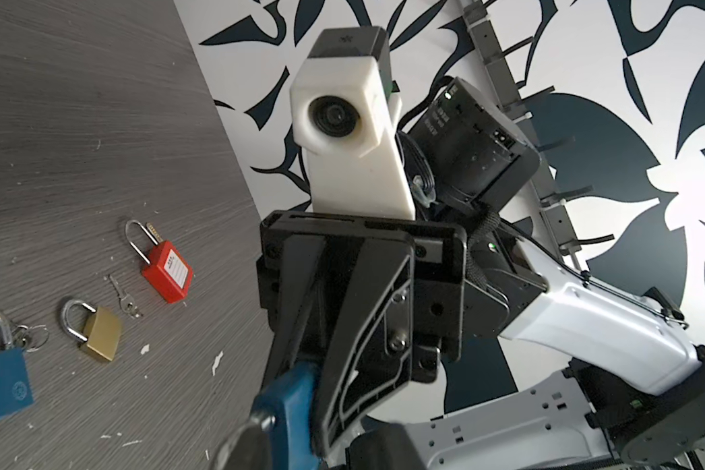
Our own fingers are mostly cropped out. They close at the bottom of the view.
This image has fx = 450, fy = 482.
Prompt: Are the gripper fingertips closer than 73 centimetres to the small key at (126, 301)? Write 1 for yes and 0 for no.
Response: 1

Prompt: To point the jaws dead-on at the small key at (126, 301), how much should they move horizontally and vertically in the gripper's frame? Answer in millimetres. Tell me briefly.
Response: It's 169 millimetres left and 173 millimetres down.

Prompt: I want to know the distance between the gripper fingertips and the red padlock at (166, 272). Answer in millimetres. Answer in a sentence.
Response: The gap from the gripper tips to the red padlock at (166, 272) is around 378 millimetres.

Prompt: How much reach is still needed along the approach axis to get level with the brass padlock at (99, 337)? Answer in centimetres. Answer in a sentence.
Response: Depth-wise, along the approach, the brass padlock at (99, 337) lies in front of the fingers by 20.7 centimetres.

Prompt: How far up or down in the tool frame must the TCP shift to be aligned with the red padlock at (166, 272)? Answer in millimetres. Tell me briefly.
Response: Move the gripper 173 millimetres down.

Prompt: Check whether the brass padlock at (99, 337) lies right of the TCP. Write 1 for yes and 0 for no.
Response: 0

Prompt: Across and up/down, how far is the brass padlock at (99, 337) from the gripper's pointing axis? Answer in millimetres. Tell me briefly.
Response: The gripper should go 168 millimetres left and 161 millimetres down.

